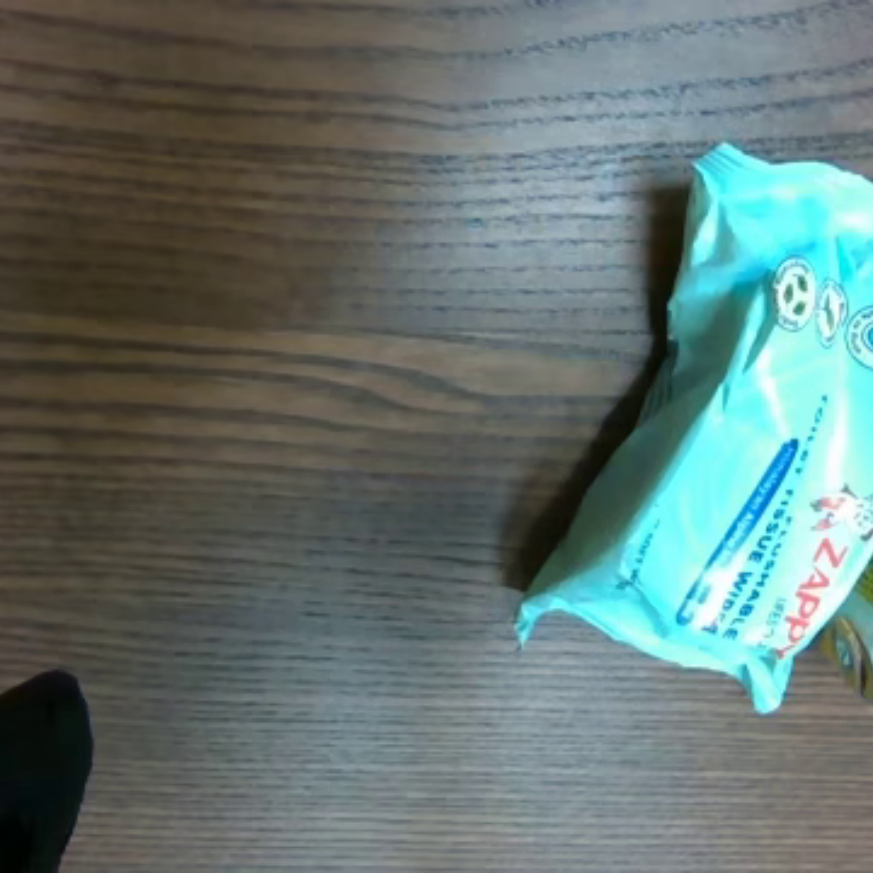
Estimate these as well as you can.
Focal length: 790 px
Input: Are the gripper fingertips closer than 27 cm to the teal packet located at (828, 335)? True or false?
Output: True
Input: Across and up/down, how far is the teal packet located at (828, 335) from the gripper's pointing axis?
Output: 7.0 cm right; 2.1 cm up
